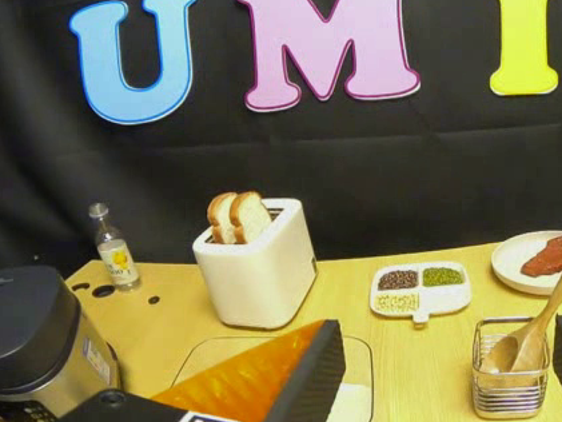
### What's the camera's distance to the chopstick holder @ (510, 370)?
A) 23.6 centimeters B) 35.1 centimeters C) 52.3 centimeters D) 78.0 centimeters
B)

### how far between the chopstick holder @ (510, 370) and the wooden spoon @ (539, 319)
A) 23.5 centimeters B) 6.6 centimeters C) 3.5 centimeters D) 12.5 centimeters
B)

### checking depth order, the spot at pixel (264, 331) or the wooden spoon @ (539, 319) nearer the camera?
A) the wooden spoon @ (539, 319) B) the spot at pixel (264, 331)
A)

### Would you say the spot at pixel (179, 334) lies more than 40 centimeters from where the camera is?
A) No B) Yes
B)

